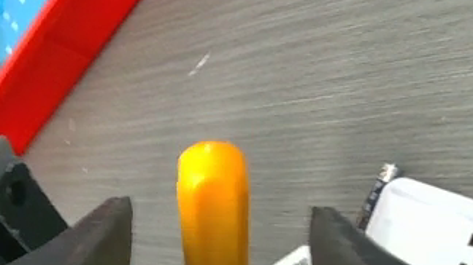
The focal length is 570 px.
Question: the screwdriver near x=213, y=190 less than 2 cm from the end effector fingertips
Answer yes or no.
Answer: No.

